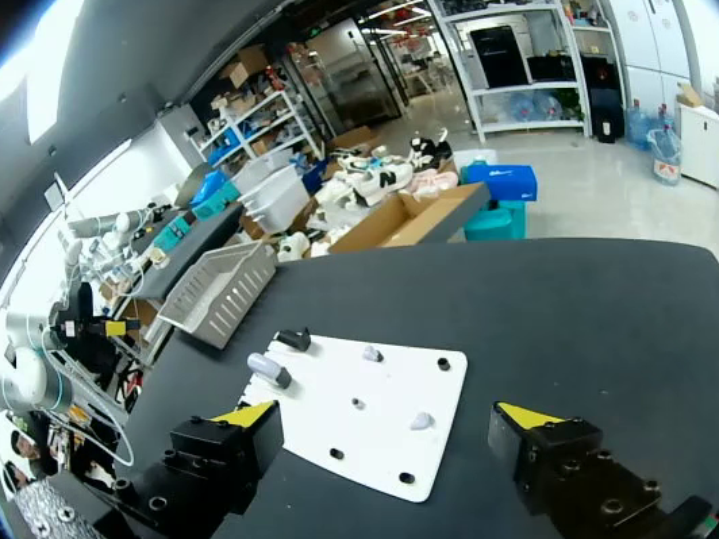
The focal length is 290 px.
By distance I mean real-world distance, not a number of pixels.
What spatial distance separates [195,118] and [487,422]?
580.6cm

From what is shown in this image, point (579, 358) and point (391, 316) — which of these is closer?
point (579, 358)

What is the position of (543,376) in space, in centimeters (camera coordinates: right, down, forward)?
(17.5, 9.9, 21.6)

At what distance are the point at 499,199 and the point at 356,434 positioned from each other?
4.022 ft

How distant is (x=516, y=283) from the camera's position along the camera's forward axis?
1.023ft

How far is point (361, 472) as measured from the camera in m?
0.22

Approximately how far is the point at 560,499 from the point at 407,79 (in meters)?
6.42

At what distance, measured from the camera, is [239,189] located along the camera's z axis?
2.56 meters

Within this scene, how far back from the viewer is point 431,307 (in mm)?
347

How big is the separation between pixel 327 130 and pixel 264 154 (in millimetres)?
997

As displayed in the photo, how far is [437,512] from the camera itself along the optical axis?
0.559 feet

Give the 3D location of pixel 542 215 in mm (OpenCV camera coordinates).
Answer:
(1097, -362, 1460)

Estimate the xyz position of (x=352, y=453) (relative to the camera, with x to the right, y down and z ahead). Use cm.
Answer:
(-1.1, 18.2, 24.3)

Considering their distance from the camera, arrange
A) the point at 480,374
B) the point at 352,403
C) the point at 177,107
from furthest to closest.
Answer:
the point at 177,107, the point at 352,403, the point at 480,374

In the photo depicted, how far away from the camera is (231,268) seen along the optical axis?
0.75 meters

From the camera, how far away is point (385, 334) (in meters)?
0.35

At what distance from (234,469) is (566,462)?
9.1 cm

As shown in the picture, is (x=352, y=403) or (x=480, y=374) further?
(x=352, y=403)

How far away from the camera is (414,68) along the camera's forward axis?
184.60 inches

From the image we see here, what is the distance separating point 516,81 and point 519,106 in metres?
0.32

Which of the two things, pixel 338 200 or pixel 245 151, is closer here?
pixel 338 200

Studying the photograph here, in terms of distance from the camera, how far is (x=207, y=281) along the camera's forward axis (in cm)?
78.2

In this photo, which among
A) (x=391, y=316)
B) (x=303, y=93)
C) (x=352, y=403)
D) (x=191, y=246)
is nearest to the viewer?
(x=352, y=403)
